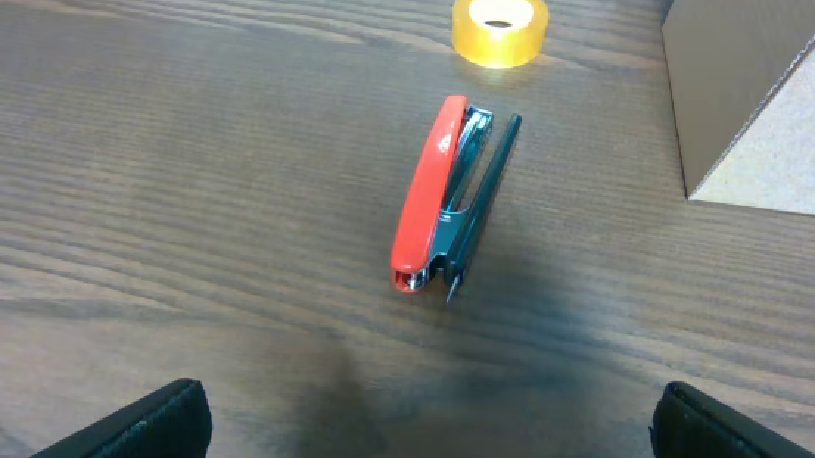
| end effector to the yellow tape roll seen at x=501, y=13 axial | 0.243 m |
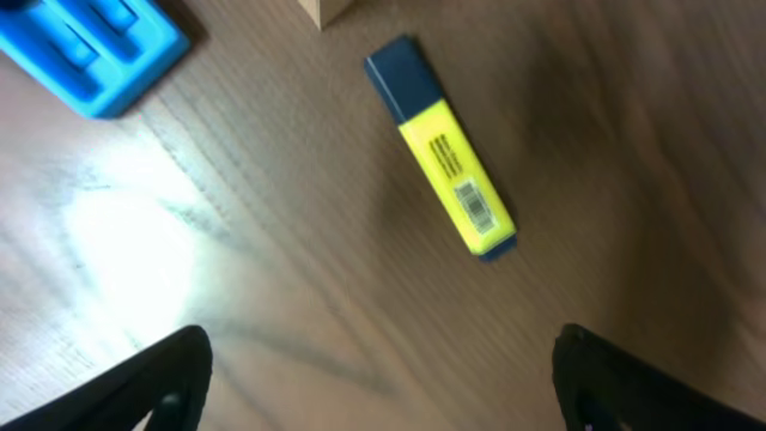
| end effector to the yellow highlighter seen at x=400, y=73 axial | 0.110 m |
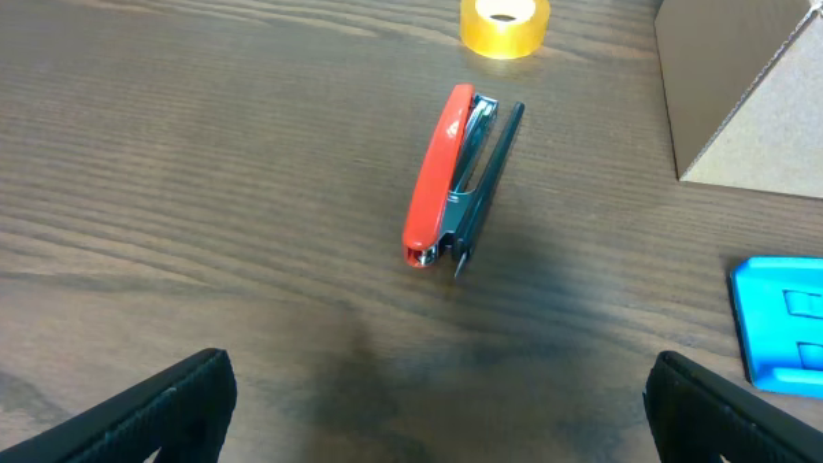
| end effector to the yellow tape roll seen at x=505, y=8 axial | 0.241 m |
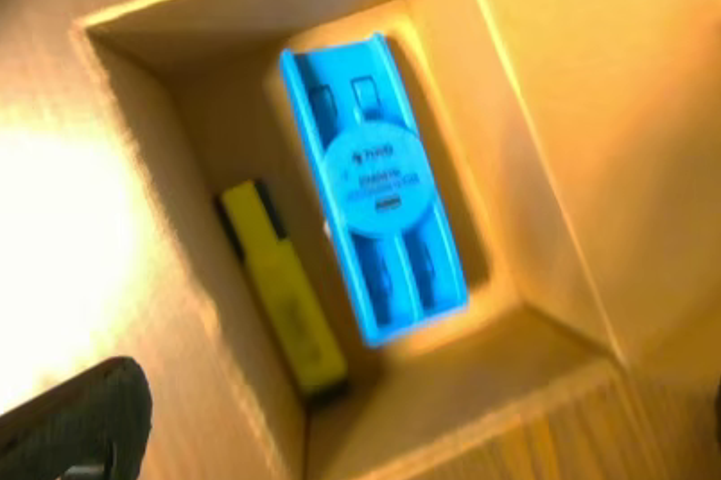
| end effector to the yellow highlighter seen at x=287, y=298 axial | 0.168 m |
